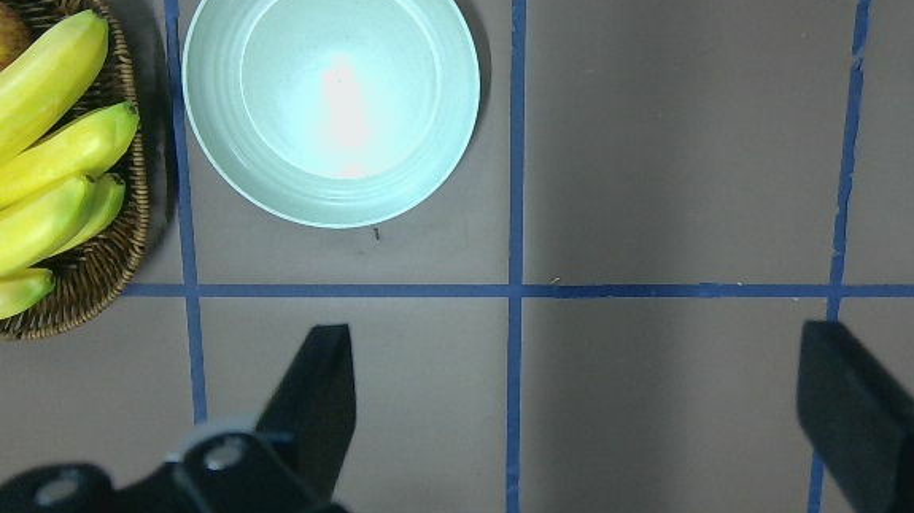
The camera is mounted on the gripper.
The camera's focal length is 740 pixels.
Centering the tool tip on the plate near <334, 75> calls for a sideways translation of fifteen centimetres to the left.
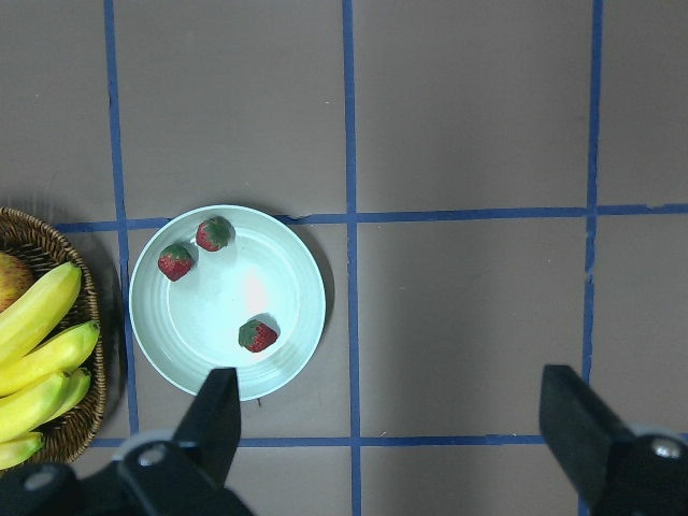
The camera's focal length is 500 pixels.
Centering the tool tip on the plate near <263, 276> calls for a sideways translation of eleven centimetres to the left.
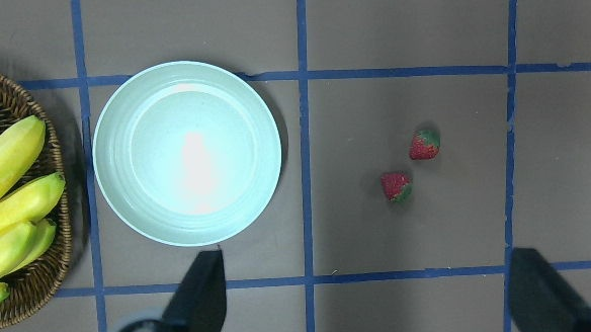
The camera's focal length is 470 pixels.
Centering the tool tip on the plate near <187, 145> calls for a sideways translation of eighteen centimetres to the left.
